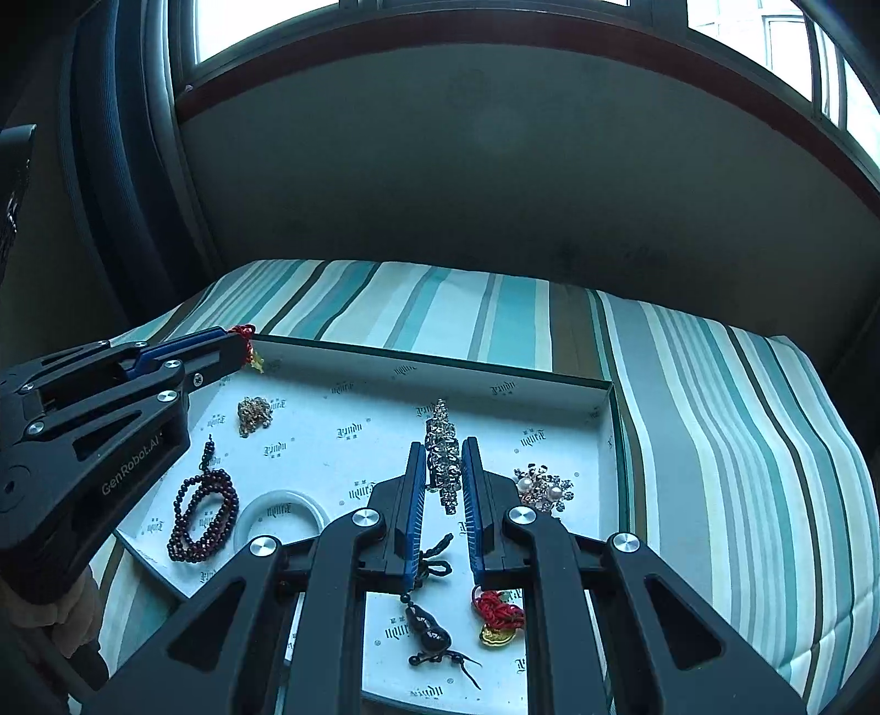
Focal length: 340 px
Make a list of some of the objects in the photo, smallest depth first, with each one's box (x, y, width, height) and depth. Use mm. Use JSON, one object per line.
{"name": "dark red bead bracelet", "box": [167, 436, 72, 127], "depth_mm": 151}
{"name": "white jade bangle", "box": [233, 490, 96, 63], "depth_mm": 176}
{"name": "white shallow box", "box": [117, 337, 511, 378], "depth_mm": 242}

